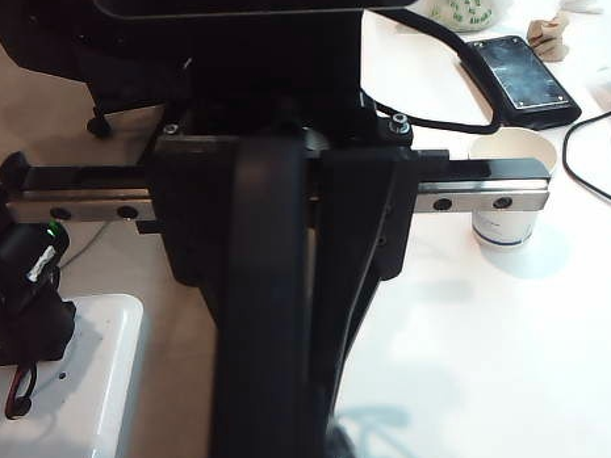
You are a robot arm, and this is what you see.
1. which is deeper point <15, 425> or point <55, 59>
Point <55, 59>.
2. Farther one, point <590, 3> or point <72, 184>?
Point <590, 3>.
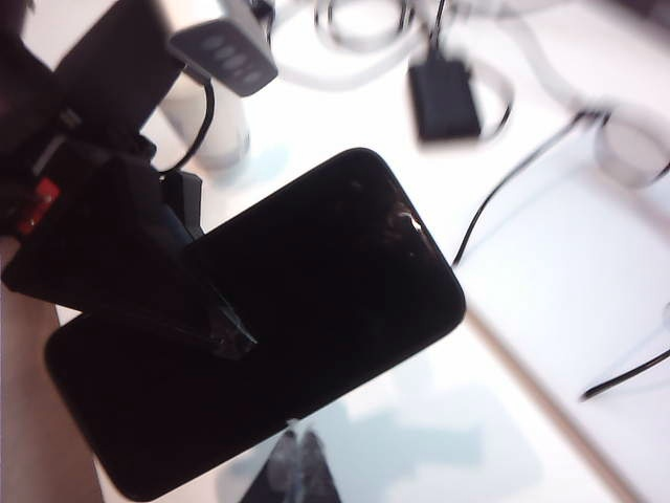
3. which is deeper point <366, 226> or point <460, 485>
Point <460, 485>.
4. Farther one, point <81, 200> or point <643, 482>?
Point <643, 482>.
